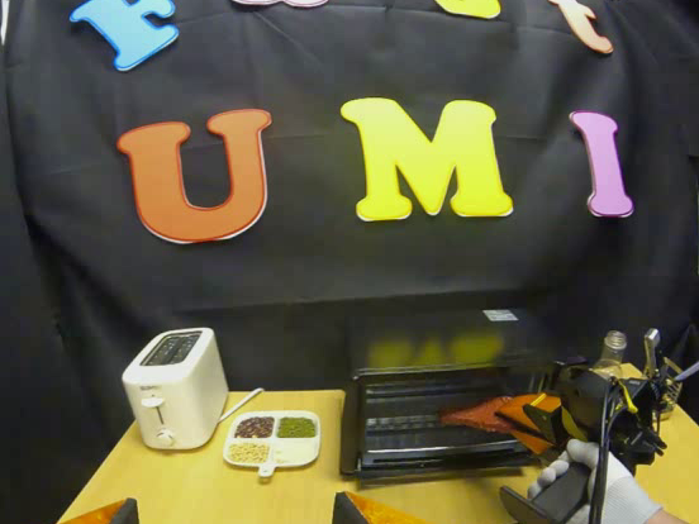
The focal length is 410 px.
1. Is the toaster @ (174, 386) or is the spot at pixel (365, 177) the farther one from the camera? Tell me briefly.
Probably the spot at pixel (365, 177).
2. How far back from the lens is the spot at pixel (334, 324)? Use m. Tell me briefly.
Roughly 0.798 metres.
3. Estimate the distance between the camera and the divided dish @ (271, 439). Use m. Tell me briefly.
I'd estimate 0.556 metres.
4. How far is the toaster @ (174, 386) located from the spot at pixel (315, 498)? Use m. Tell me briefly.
Around 0.270 metres, point to point.
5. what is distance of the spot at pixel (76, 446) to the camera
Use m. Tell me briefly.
It's 0.652 metres away.
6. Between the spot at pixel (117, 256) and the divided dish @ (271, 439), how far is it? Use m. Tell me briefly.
I'd say 0.499 metres.
